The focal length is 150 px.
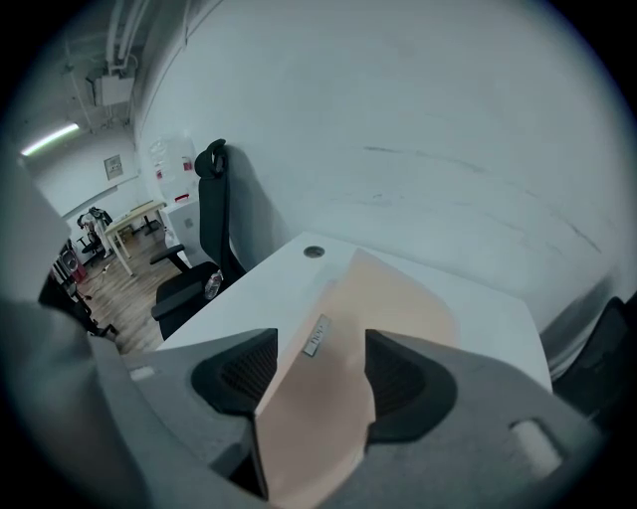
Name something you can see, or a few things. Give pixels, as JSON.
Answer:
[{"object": "folder", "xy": [338, 399]}, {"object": "small label", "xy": [316, 336]}]

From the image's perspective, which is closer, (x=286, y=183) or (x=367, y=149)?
(x=367, y=149)

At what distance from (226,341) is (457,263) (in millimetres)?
568

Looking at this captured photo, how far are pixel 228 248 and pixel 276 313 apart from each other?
1.633 ft

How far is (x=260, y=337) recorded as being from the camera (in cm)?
7.2

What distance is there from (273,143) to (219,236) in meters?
0.438

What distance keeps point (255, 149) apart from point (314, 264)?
53.5cm

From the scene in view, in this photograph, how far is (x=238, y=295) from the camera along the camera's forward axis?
1.093ft

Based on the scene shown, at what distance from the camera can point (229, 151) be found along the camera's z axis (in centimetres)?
58.8

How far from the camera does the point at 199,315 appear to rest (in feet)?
0.914

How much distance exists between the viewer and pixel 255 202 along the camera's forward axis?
67.9 centimetres

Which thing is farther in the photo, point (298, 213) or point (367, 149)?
point (298, 213)

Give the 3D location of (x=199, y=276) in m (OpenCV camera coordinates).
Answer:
(-0.759, 0.145, 0.797)

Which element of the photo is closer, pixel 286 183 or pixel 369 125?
pixel 369 125

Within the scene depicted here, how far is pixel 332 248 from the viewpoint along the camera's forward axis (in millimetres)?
501

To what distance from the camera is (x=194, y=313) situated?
488 mm

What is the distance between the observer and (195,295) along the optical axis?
0.477m

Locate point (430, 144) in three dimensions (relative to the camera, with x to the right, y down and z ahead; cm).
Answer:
(27.5, -27.2, 27.1)
